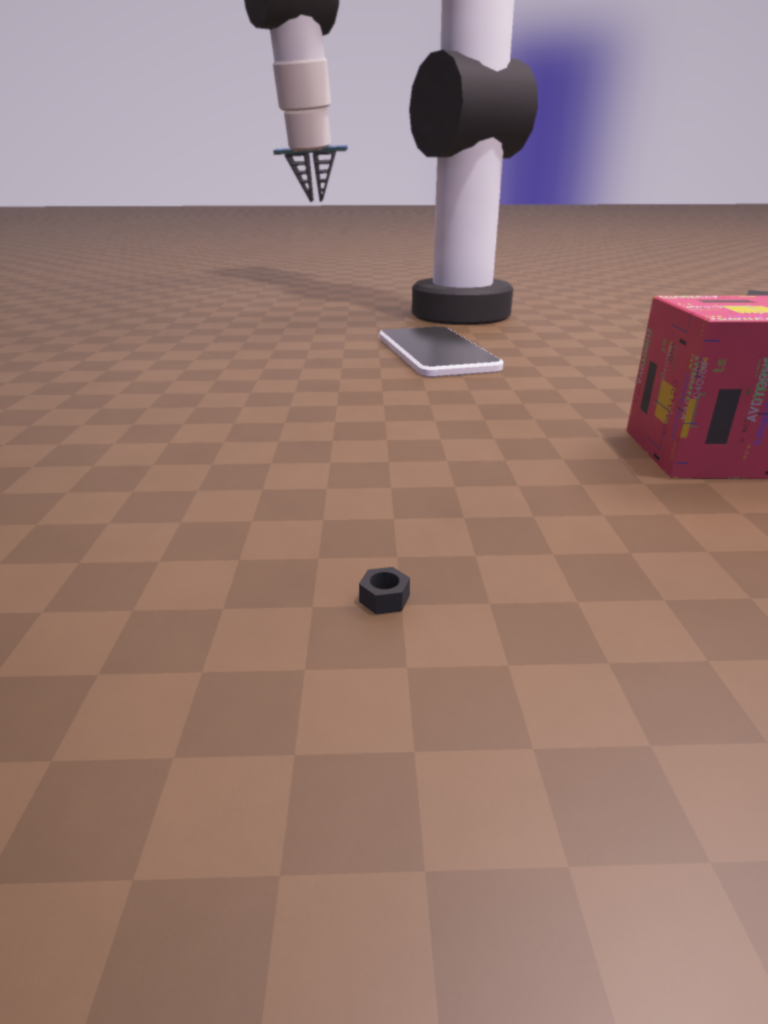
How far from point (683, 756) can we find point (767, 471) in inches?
7.97

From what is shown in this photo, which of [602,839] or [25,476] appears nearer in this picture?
[602,839]

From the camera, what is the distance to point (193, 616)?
0.687 feet

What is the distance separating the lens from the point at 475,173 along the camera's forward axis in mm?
589

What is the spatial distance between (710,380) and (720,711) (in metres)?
0.170

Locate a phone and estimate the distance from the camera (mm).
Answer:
(440, 352), 502 mm

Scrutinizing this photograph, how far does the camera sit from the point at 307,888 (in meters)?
0.129

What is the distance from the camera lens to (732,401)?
0.286 meters

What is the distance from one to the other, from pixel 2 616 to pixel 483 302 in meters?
0.542

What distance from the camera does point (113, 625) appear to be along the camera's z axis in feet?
0.674

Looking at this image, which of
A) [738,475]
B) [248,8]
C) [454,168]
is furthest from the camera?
[248,8]

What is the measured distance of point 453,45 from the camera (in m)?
0.549

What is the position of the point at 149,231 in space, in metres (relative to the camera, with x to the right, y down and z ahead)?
(-0.744, -0.890, 1.918)

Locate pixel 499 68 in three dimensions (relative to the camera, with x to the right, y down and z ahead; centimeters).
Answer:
(10.6, -40.7, 55.5)

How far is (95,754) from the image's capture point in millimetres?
159

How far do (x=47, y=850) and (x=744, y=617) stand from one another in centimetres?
21.6

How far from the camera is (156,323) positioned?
65.0 centimetres
